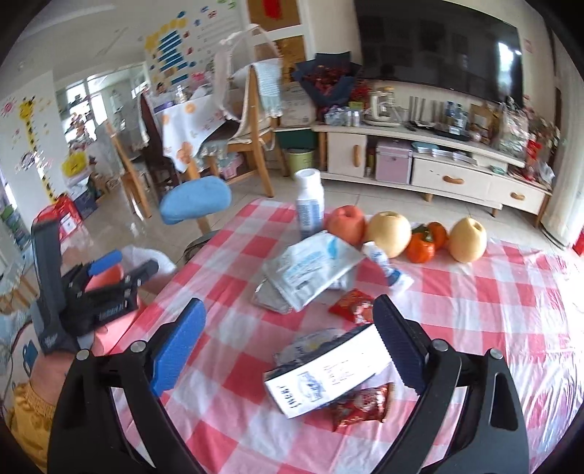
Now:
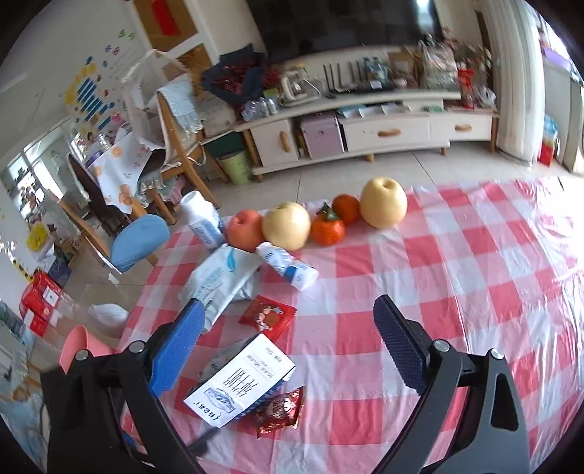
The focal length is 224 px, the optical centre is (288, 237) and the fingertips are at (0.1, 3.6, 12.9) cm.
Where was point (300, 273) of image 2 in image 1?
[403, 279]
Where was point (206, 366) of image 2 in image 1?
[285, 348]
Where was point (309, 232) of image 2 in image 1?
[407, 245]
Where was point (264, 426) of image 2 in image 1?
[347, 418]
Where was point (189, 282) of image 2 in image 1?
[283, 255]
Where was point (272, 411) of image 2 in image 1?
[362, 403]
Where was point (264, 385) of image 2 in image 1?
[359, 377]
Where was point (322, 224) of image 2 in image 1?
[420, 242]
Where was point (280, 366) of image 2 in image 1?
[379, 360]
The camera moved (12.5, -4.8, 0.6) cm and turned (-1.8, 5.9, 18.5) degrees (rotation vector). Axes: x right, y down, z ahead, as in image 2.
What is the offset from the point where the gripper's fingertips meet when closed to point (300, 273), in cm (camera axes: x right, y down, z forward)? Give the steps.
In image 1: (403, 279)
Lens distortion: too large to triangulate
Depth by eye ≈ 29.2 cm
Right of the camera = (x - centre x) × depth / focal length = (300 - 288) × 29.2 / 224 = 1.6 cm
Down from the camera = (y - centre y) × depth / focal length = (273 - 237) × 29.2 / 224 = 4.7 cm
Offset = (right, down, depth) - fingertips = (1.6, 4.7, 29.2) - (0.1, 3.6, 12.9) = (1.5, 1.1, 16.3) cm
Between the fingers? no
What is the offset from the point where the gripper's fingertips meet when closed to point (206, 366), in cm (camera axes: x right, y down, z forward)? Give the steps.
In image 1: (285, 348)
Lens distortion: too large to triangulate
Depth by eye ≈ 24.9 cm
Right of the camera ≈ -11.0 cm
Down from the camera ≈ 17.2 cm
Offset = (right, down, depth) - fingertips = (-11.0, 17.2, 24.9) - (0.1, 3.6, 12.9) = (-11.1, 13.6, 12.0) cm
Between the fingers? no
